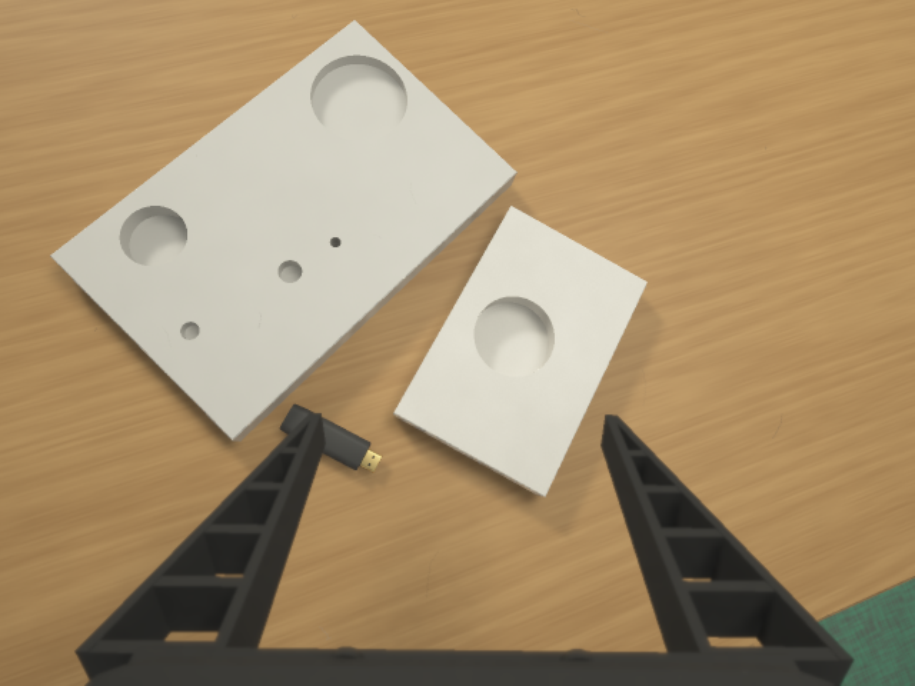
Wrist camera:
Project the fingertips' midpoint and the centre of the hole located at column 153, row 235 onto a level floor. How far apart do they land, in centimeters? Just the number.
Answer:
15.1
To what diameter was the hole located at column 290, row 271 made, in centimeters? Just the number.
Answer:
1.0
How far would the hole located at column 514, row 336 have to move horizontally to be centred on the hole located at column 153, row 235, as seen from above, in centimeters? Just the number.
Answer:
16.4
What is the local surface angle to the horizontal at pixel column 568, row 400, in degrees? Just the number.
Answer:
0
